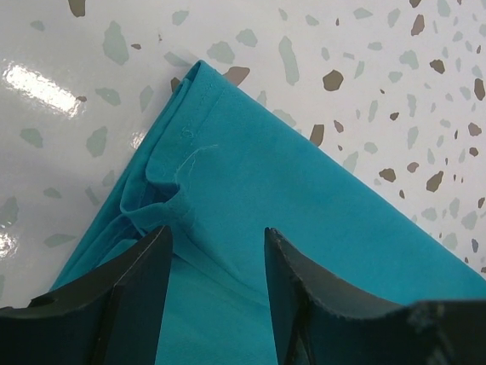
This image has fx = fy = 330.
Along the approach direction, how far is the teal cloth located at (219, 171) past the fingertips? I need it in m. Number only.

0.056

Is the teal cloth on the gripper's line, within 0.03 m?

Yep.

